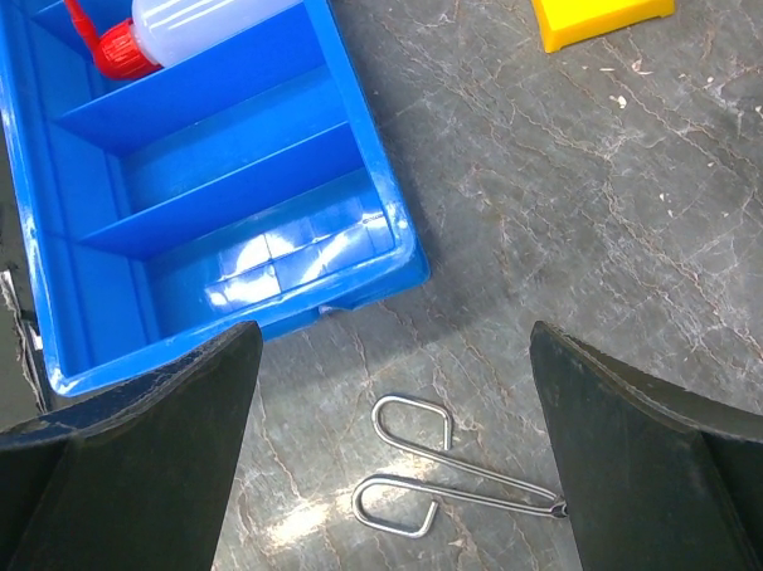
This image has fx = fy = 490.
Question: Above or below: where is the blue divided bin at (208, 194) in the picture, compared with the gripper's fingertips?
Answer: above

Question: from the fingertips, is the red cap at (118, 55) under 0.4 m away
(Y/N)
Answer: Y

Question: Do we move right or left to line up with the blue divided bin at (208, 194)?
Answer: left

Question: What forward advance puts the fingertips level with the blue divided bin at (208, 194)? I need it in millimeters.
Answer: 139 mm

